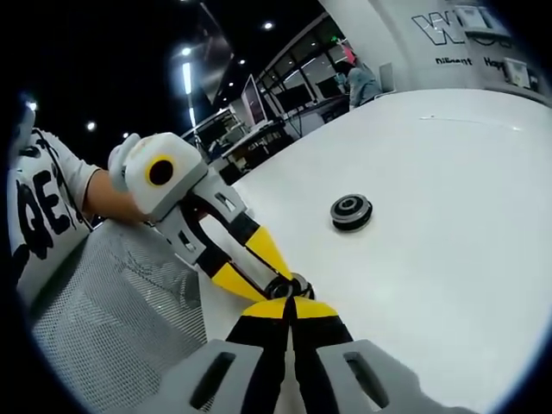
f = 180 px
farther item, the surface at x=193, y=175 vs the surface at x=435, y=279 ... the surface at x=193, y=175
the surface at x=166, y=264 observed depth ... 24 centimeters
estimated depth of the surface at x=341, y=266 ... 15 centimeters
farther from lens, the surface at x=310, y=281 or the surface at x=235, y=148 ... the surface at x=235, y=148
